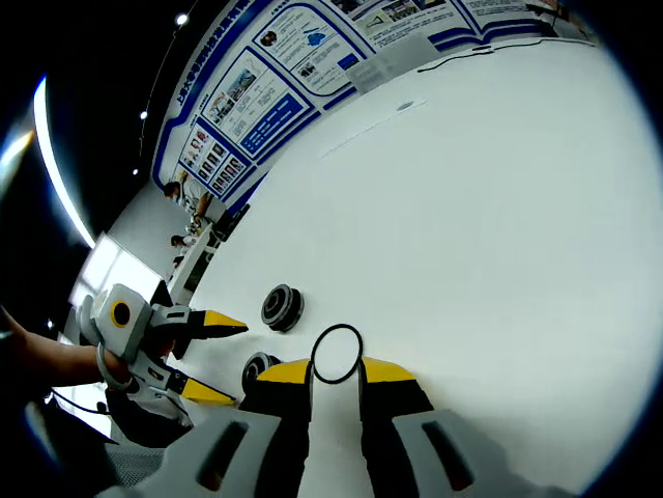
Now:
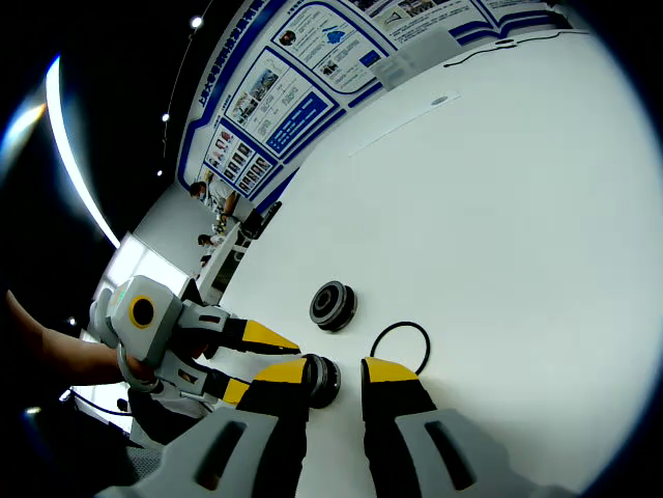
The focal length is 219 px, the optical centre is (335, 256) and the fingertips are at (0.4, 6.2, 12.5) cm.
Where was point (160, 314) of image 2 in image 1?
[135, 316]
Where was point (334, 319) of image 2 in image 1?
[280, 320]
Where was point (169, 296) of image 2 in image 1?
[141, 301]
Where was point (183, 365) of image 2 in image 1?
[152, 364]
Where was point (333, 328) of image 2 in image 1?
[281, 328]
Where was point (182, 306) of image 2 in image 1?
[152, 310]
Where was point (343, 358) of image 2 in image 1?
[289, 356]
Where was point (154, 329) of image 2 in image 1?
[131, 328]
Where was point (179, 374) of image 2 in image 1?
[149, 371]
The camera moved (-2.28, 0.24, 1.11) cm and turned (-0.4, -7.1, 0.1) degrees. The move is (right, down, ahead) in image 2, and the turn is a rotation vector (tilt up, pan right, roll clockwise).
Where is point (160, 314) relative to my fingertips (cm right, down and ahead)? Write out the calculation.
Same point in image 1: (135, 316)
Lens distortion: too large to triangulate
Depth ≈ 14.0 cm
Right of the camera ≈ -15.3 cm
Down from the camera ≈ 5.1 cm
From the fingertips = (right, down, depth) − fingertips = (-15.3, 5.1, 14.0) − (0.4, 6.2, 12.5) = (-15.7, -1.1, 1.5) cm
Between the fingers? no
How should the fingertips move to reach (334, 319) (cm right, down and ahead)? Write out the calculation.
Same point in image 1: (280, 320)
Lens distortion: too large to triangulate
Depth ≈ 17.1 cm
Right of the camera ≈ -0.1 cm
Down from the camera ≈ 5.1 cm
From the fingertips = (right, down, depth) − fingertips = (-0.1, 5.1, 17.1) − (0.4, 6.2, 12.5) = (-0.5, -1.1, 4.6) cm
Between the fingers? no
